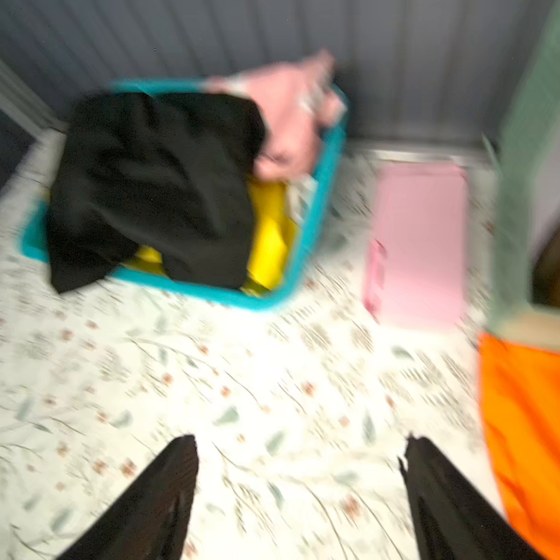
Give the distance from the end effector fingertips to the teal basket at (225, 296). Use centimeters. Answer: Around 20.7cm, I'd say.
lateral offset of the pink cloth at (300, 106) from the gripper fingers? Use centimeters. Answer: Something like 0.7cm left.
From the end effector's own viewpoint, up or down to point at the pink cloth at (300, 106)? Answer: Up, as the camera sees it.
In the direction the gripper is pointing, how far off is the pink cloth at (300, 106)? Use centimeters. Answer: Roughly 25.9cm.
